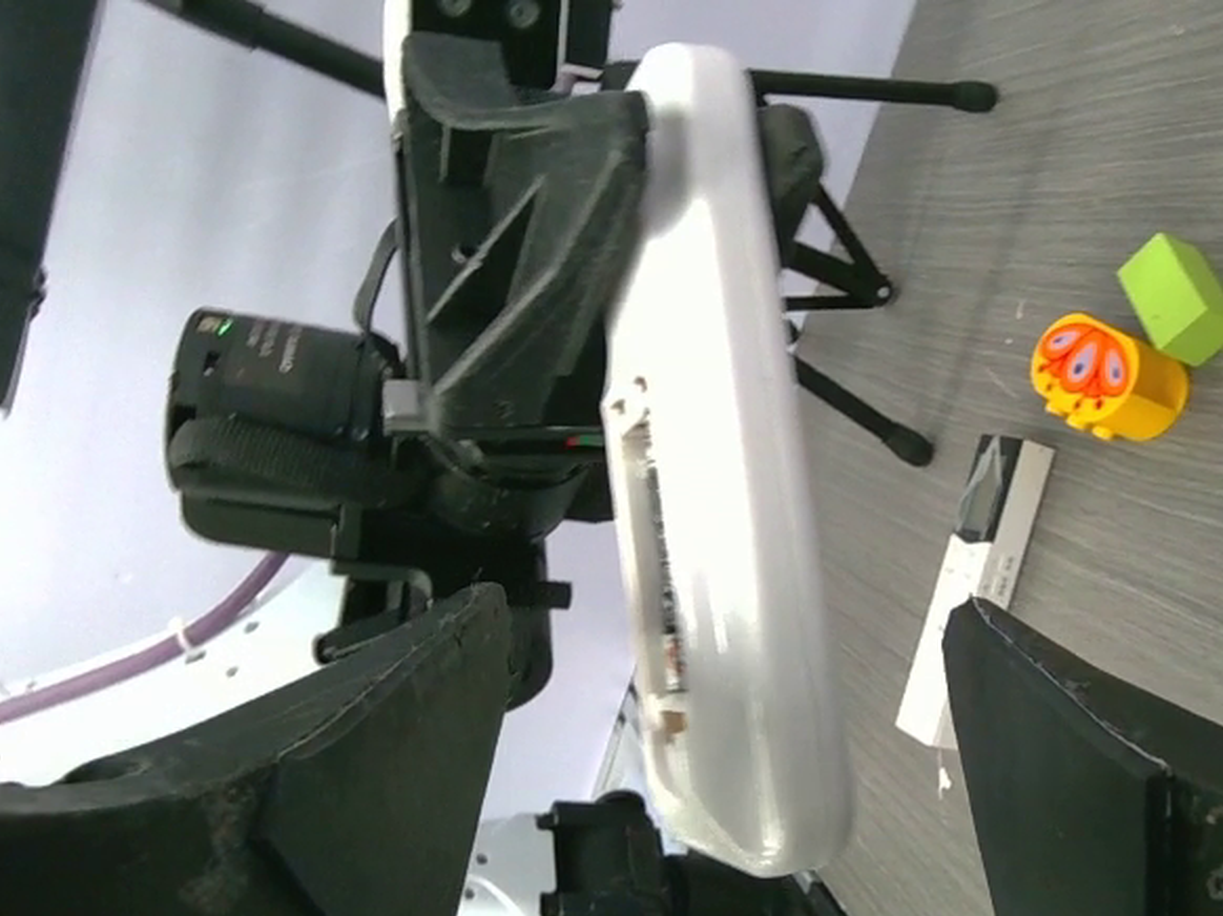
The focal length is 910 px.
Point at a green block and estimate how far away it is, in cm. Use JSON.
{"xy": [1169, 282], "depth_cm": 36.6}
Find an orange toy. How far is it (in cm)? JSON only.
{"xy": [1114, 387], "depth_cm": 37.0}
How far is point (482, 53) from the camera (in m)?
0.211
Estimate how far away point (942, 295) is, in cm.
54.6
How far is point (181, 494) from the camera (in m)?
0.267
